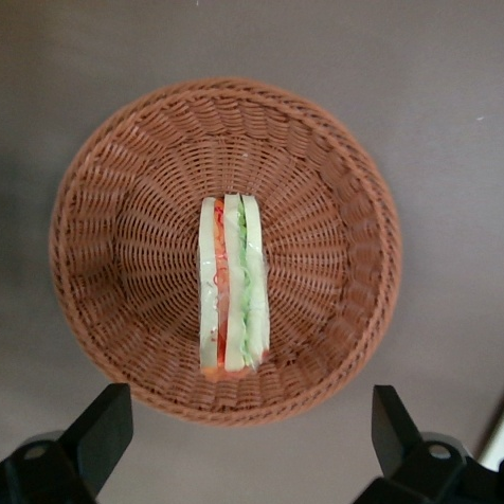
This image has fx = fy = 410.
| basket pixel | (124, 159) |
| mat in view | N. |
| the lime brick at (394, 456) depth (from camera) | Lime brick not visible. |
